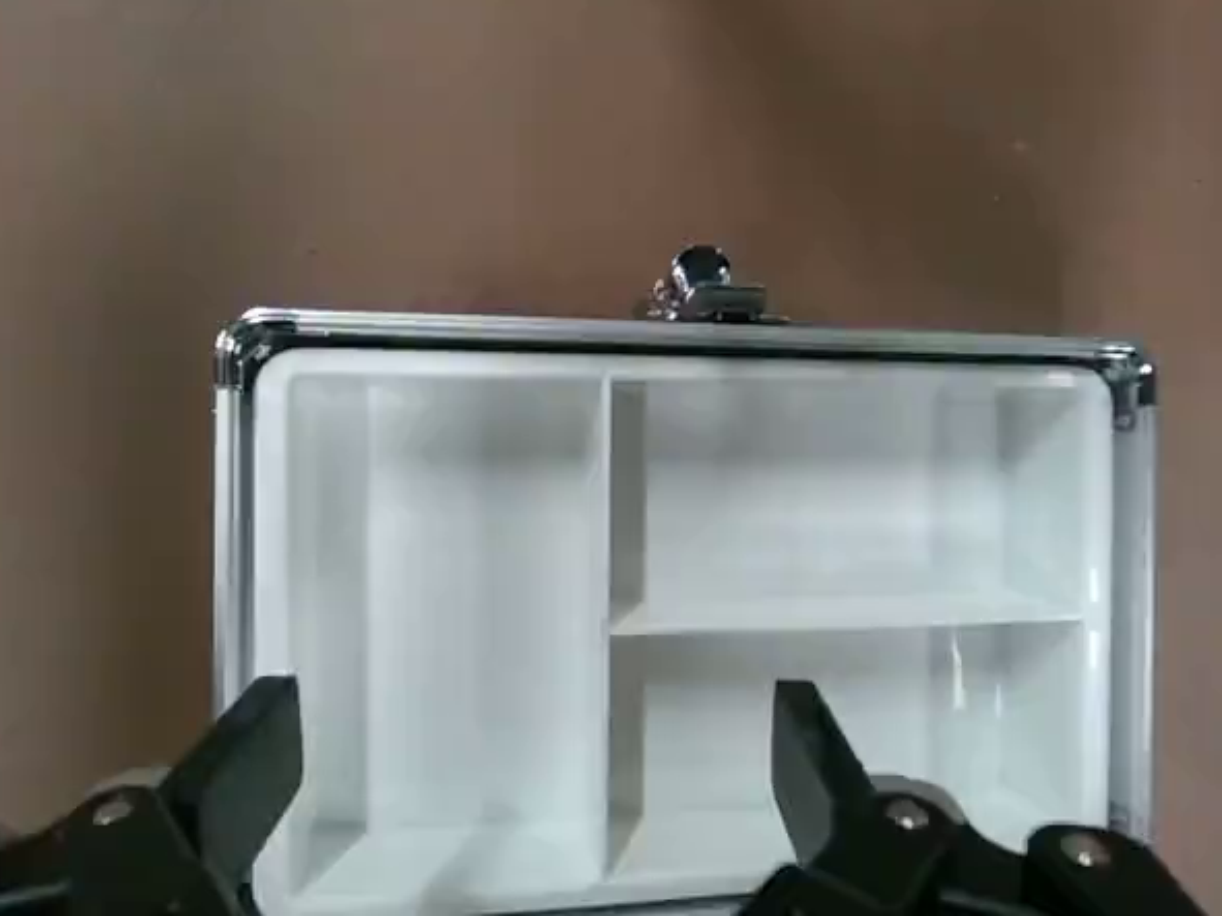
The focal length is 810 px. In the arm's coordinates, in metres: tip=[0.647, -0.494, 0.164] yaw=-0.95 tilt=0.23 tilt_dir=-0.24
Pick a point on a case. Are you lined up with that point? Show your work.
Case: at (536, 553)
Where the gripper would land: (512, 608)
Error right in the picture ≈ 0.007 m
Error up in the picture ≈ 0.016 m
Picture right, in the arm's axes = (cos(yaw), sin(yaw)) = (cos(-0.95), sin(-0.95)) = (0.582, -0.813)
Picture up, in the arm's axes = (-sin(yaw), cos(yaw)) = (0.813, 0.582)
Move = error right · picture right + error up · picture up = 0.007 · (0.582, -0.813) + 0.016 · (0.813, 0.582) = (0.017, 0.004) m
Target = tip + move = (0.647, -0.494) + (0.017, 0.004) = (0.664, -0.490) m
Distance to move = √(0.017² + 0.004²) = 0.017 m
Lined up (within 0.02 m)? 0.017 < 0.02, so yes
